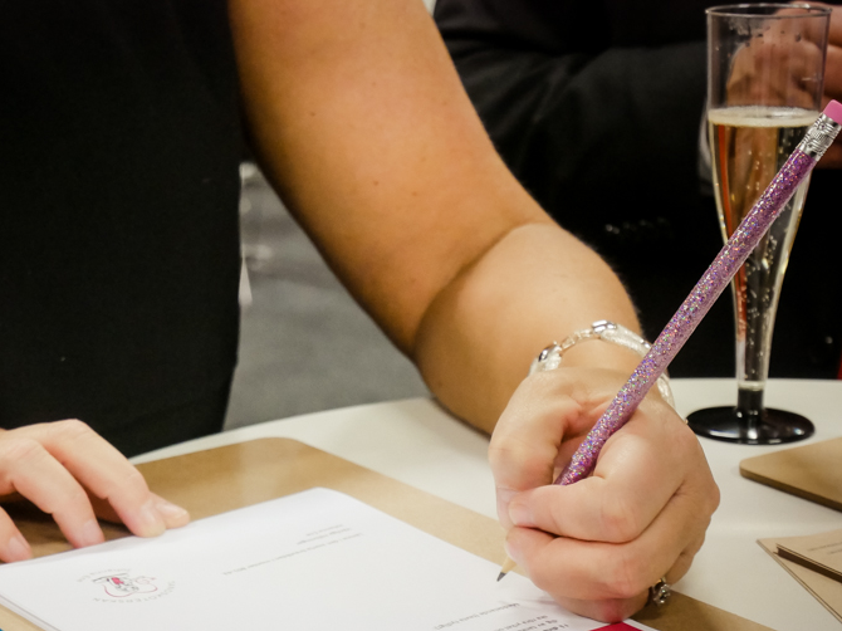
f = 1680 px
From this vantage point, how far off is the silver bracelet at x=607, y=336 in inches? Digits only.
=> 28.2
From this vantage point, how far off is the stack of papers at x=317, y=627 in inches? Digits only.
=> 22.0
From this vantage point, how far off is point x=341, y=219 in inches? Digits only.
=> 36.3
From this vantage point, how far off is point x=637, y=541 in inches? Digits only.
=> 21.9
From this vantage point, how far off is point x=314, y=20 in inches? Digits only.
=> 35.8
